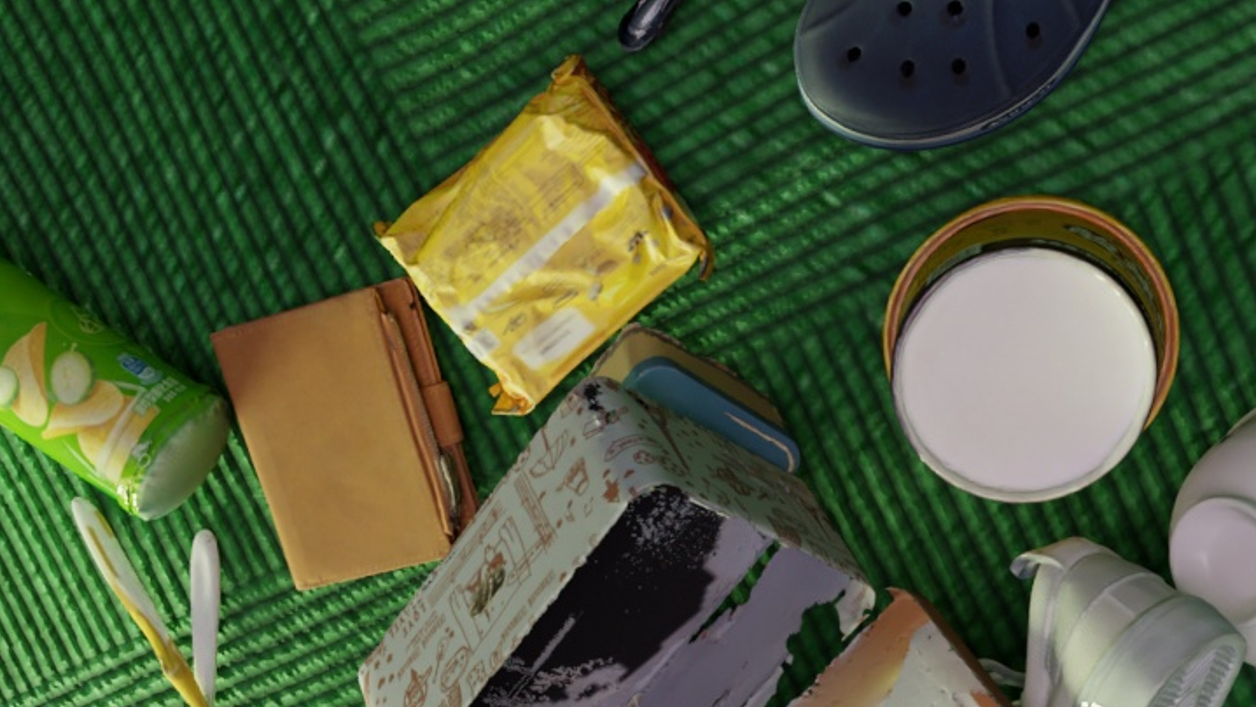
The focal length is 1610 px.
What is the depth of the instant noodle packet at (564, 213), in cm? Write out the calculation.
Edges: (436, 316), (648, 152)
Real span ≈ 11.7 cm
Apparent span = sqrt((648 - 436)^2 + (316 - 152)^2) = 268 px
Depth = focal length * real span / apparent span = 1610 * 11.7 / 268 = 70.3 cm
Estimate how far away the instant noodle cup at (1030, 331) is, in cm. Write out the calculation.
Edges: (1030, 195), (1030, 503)
Real span ≈ 11.9 cm
Apparent span = 503 - 195 = 308 px
Depth = focal length * real span / apparent span = 1610 * 11.9 / 308 = 62.2 cm
